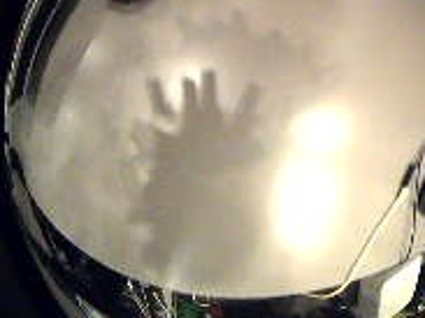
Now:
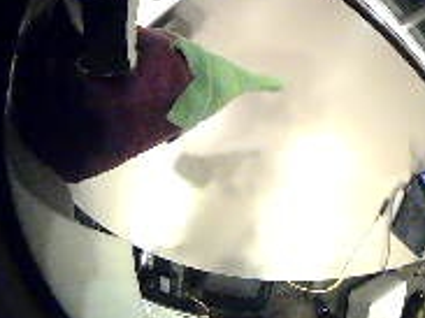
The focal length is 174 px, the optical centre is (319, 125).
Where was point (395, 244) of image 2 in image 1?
[421, 222]
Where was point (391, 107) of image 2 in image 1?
[408, 33]
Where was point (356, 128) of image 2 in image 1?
[360, 50]
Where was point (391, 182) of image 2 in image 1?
[416, 137]
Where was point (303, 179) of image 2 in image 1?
[263, 131]
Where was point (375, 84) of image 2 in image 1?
out of view
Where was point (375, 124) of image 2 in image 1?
[388, 48]
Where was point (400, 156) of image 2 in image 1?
out of view
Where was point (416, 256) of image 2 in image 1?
out of view
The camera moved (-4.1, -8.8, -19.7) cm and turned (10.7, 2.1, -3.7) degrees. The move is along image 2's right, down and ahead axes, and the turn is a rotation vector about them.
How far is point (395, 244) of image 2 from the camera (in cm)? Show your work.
Match in image 1: (421, 222)
Lens distortion: too large to triangulate
Depth ≈ 55.6 cm
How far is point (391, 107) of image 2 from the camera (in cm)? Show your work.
Match in image 1: (408, 33)
Lens distortion: too large to triangulate
Depth ≈ 66.1 cm
